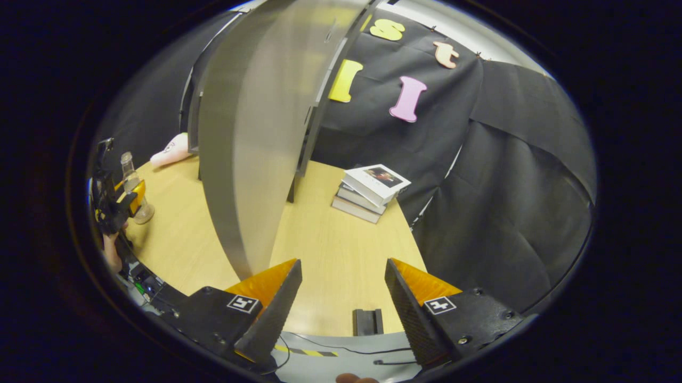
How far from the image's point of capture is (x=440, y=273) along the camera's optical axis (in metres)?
0.801

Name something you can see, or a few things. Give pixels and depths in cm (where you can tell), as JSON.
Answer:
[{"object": "cabinet door", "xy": [250, 133]}, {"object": "small black block", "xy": [367, 321], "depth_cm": 25.2}, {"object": "bottle", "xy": [129, 178]}]

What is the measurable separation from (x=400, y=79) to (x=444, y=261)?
108.5 cm

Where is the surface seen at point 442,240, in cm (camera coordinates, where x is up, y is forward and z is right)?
(-21.0, 84.5, 59.1)

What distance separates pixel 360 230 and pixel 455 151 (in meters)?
0.804

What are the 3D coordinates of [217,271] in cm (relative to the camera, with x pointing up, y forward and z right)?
(-13.8, 25.4, -22.7)

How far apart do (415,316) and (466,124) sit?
3.625ft

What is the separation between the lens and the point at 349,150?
76.4 cm

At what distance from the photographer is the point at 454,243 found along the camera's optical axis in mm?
764

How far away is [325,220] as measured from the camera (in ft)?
1.543

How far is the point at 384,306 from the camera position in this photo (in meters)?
0.304

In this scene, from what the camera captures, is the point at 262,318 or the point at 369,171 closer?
the point at 262,318

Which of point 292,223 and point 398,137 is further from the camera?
point 398,137

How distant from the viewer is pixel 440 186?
906 millimetres

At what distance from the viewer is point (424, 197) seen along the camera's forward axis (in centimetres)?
95.3

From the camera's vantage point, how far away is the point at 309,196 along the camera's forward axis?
53.1cm

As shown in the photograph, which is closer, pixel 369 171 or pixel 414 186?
pixel 369 171

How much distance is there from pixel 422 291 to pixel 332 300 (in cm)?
25.7
